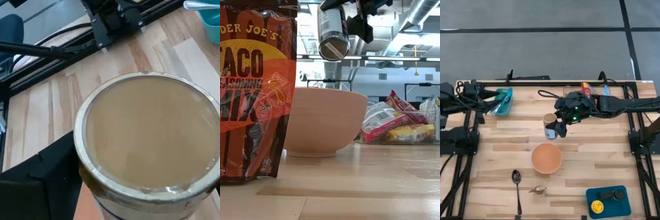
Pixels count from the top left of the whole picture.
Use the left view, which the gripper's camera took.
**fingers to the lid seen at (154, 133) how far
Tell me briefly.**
approx 2.5 centimeters

